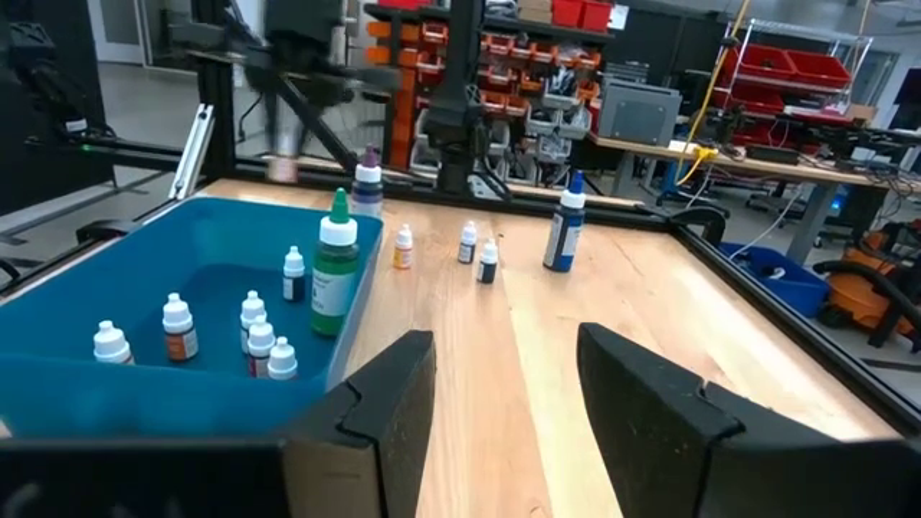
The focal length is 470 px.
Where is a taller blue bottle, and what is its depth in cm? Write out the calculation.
Location: (566, 229)
Edges: (556, 271), (579, 172)
Size in the image = √((579 - 556)² + (271 - 172)²) = 102 px
Actual size ≈ 11.8 cm
Depth = focal length · actual size / size in the image = 470 · 11.8 / 102 = 54.4 cm
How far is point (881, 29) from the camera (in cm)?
422.4
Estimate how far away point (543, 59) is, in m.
2.104
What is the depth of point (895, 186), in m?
2.353
